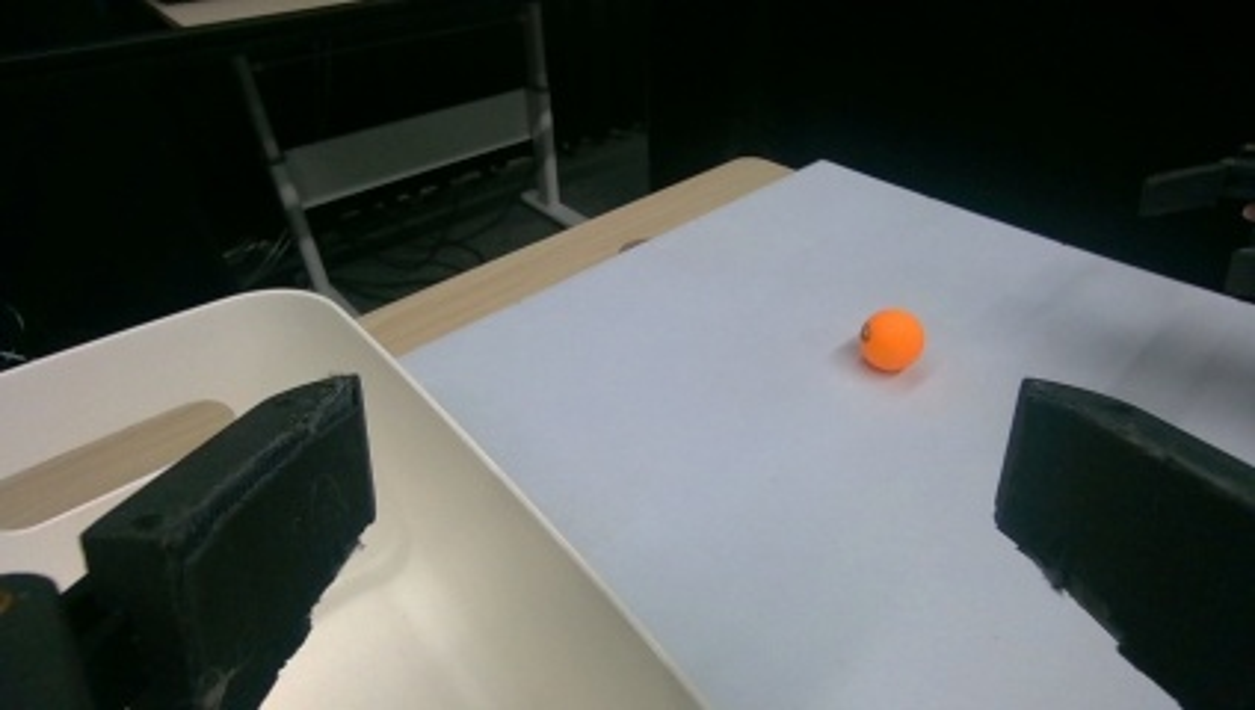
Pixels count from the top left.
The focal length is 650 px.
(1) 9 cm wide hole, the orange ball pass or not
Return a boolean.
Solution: true
